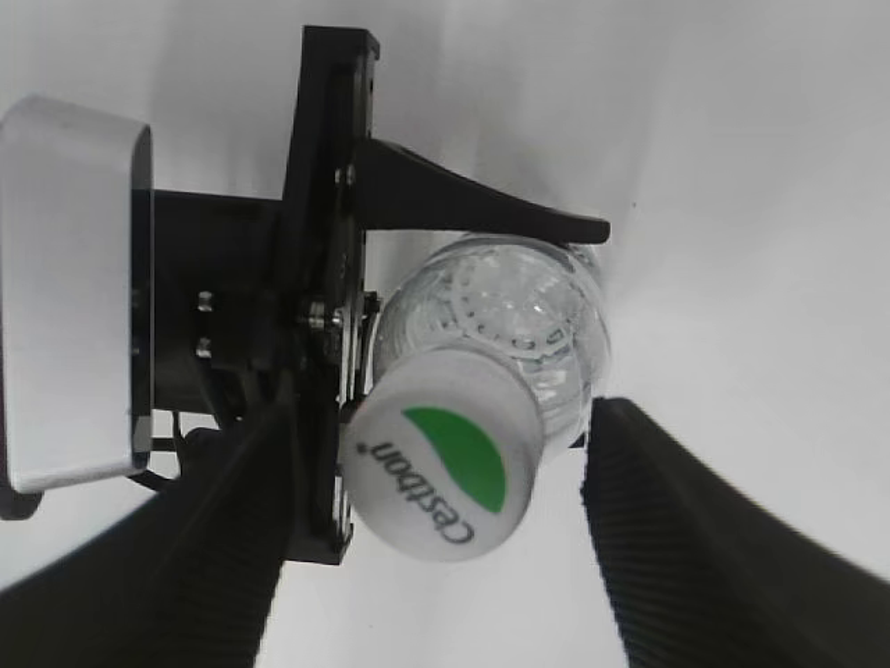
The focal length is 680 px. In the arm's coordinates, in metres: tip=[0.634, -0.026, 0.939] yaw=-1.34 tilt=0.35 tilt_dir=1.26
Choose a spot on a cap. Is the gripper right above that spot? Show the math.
Cap: at (442, 472)
Going straight down, the gripper lands at: (441, 452)
Error right in the image: about 0.004 m
Error up in the image: about 0.005 m (as if seen from straight overhead; perspective puts the point's pixel below the landing spot)
Image right, in the arm's axes = (cos(yaw), sin(yaw)) = (cos(-1.34), sin(-1.34)) = (0.229, -0.973)
Image up, in the arm's axes = (-sin(yaw), cos(yaw)) = (0.973, 0.229)
Move = error right * image right + error up * image up = 0.004 * (0.229, -0.973) + 0.005 * (0.973, 0.229) = (0.006, -0.003) m
Target = tip + move = (0.634, -0.026) + (0.006, -0.003) = (0.640, -0.029) m
Length of the move = sqrt(0.006^2 + (-0.003)^2) = 0.007 m
Lined up (within 0.02 m)? 0.007 < 0.02, so yes
